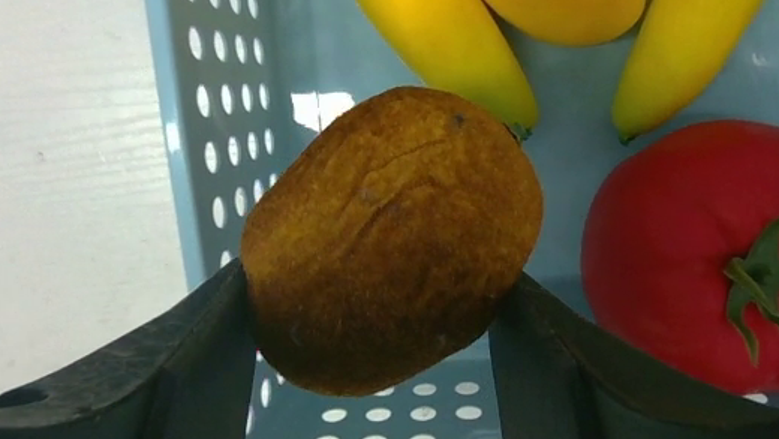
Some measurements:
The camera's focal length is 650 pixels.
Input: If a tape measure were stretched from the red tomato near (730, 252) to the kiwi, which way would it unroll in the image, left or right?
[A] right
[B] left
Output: B
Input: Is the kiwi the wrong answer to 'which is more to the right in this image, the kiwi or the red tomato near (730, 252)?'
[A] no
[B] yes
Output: B
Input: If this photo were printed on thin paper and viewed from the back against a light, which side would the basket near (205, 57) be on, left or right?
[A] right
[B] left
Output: A
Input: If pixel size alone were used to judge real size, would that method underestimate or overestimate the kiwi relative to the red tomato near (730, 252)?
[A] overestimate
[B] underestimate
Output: A
